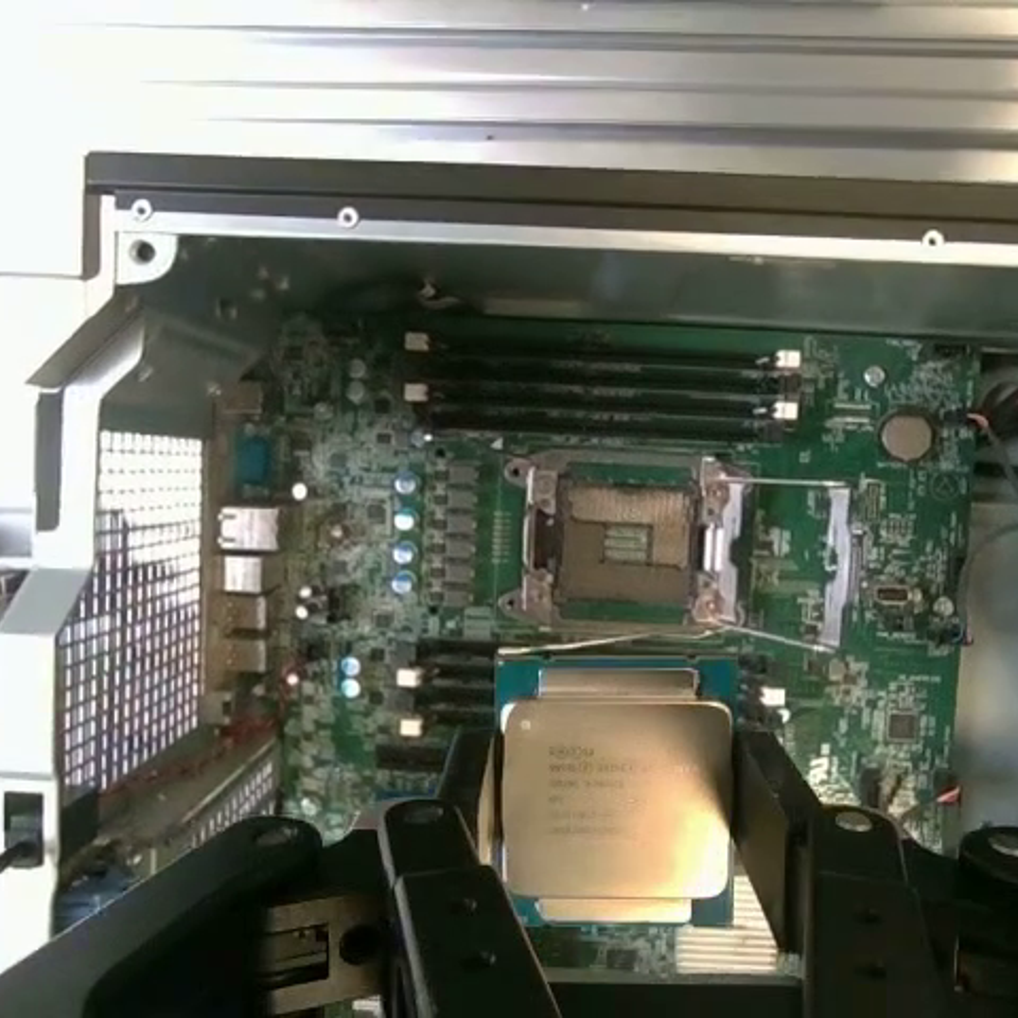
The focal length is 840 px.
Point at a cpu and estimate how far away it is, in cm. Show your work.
Pixel: (616, 798)
Edges: (605, 922), (612, 657)
Span in pixels = √((612 - 605)² + (922 - 657)²) = 265 px
True span ≈ 4.4 cm
Depth = focal length · true span / span in pixels = 840 · 4.4 / 265 = 13.9 cm
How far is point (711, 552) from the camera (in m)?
0.346
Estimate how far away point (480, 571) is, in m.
0.354
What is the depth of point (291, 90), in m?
0.198
